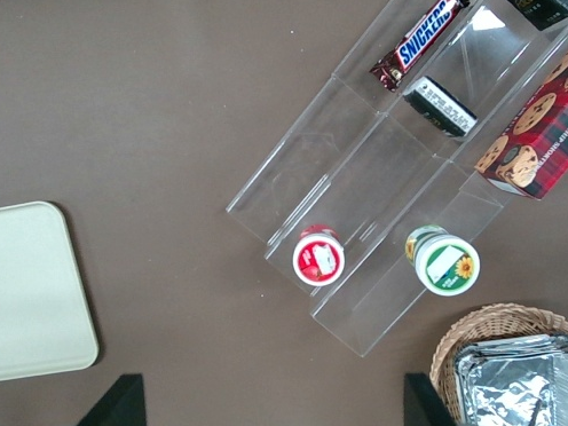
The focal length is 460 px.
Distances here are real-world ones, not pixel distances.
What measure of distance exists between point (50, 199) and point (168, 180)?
16.7 cm

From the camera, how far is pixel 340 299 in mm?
604

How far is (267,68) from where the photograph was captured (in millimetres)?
586

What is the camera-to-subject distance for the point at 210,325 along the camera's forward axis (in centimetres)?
65.0

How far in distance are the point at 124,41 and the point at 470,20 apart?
0.417m

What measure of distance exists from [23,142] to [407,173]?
0.512 m

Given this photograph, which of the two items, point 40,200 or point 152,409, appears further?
point 152,409

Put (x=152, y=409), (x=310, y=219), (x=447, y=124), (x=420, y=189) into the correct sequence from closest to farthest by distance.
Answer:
(x=447, y=124) → (x=420, y=189) → (x=310, y=219) → (x=152, y=409)

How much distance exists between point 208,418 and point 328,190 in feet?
1.248

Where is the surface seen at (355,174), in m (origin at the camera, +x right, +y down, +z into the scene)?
(0.095, -0.051, 0.598)

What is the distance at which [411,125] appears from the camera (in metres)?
0.584

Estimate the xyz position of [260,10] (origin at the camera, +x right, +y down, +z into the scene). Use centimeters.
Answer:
(-2.9, -25.2, 57.5)

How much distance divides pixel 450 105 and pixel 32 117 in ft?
1.728

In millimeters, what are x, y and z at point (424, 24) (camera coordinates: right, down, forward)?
(140, -188, 451)

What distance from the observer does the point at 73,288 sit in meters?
0.659

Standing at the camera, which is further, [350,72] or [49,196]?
[49,196]

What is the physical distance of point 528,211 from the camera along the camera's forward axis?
1.910ft

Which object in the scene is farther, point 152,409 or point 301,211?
point 152,409

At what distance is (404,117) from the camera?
0.582 m

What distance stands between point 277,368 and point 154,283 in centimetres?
21.3

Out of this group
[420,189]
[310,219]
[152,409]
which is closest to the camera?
[420,189]

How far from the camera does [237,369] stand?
657mm

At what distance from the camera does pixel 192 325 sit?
2.143 ft
